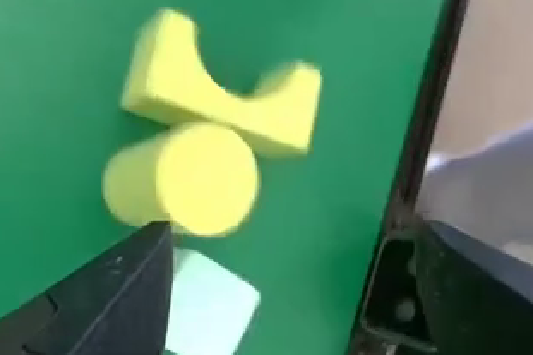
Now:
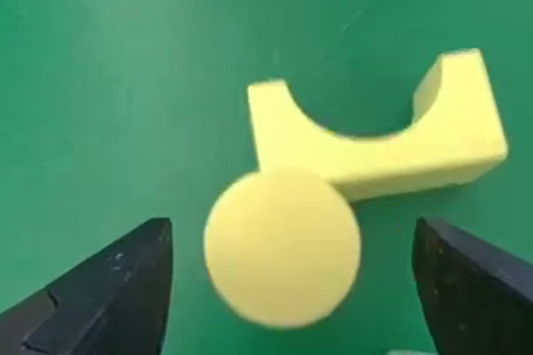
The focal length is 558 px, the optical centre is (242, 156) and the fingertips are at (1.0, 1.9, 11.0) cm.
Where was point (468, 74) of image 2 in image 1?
[309, 87]
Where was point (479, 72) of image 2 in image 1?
[315, 89]
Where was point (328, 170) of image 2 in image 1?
[193, 99]
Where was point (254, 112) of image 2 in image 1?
[163, 29]
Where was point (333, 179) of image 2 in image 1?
[192, 107]
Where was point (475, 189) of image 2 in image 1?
[270, 165]
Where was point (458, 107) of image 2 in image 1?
[292, 104]
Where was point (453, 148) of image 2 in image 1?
[276, 129]
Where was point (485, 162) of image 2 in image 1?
[290, 150]
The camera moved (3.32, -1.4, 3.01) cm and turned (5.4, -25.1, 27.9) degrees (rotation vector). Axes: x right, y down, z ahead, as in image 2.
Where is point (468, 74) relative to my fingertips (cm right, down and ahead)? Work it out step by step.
Same point in image 1: (309, 87)
Lens distortion: small
Corrected for the turn = (309, 87) rotated by (-5.4, 25.1, -27.9) degrees = (540, 41)
Disparity in x = 540 − 468 = 72 px
Pixels from centre = 540 − 242 = 298 px
Depth = (focal length × move right − pixels from centre × move ahead) / disparity = (558 × 3.32 − 298 × 3.01) / 72 = (1852.56 − 896.98) / 72 = 955.58 / 72 = 13.3 cm
Right of the camera = (x − centre x) × depth / focal length = (468 − 242) × 13.3 / 558 = 5.4 cm
Down from the camera = (y − centre y) × depth / focal length = (74 − 156) × 13.3 / 558 = -2.0 cm
Offset = (right, down, depth) − fingertips = (5.4, -2.0, 13.3) − (1.0, 1.9, 11.0) = (4.4, -3.9, 2.3) cm
Would the fingertips close on that exact spot? no
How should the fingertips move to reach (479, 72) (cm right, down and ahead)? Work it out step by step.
Same point in image 1: (315, 89)
Lens distortion: small
Corrected for the turn = (315, 89) rotated by (-5.4, 25.1, -27.9) degrees = (548, 39)
Disparity in x = 548 − 479 = 69 px
Pixels from centre = 548 − 242 = 306 px
Depth = (focal length × move right − pixels from centre × move ahead) / disparity = (558 × 3.32 − 306 × 3.01) / 69 = (1852.56 − 921.06) / 69 = 931.5 / 69 = 13.5 cm
Right of the camera = (x − centre x) × depth / focal length = (479 − 242) × 13.5 / 558 = 5.7 cm
Down from the camera = (y − centre y) × depth / focal length = (72 − 156) × 13.5 / 558 = -2.0 cm
Offset = (right, down, depth) − fingertips = (5.7, -2.0, 13.5) − (1.0, 1.9, 11.0) = (4.7, -3.9, 2.5) cm
Would the fingertips close on that exact spot? no
